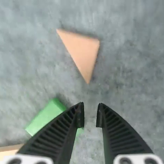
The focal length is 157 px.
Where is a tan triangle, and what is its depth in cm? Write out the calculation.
Location: (81, 50)
Edges: (71, 57), (99, 40)
Size in pixels = √((99 - 71)² + (57 - 40)²) = 33 px
Real size ≈ 2.6 cm
Depth = focal length · real size / size in pixels = 157 · 2.6 / 33 = 12.4 cm
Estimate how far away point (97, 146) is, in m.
0.141
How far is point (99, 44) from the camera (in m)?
0.126
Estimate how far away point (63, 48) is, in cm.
13.0
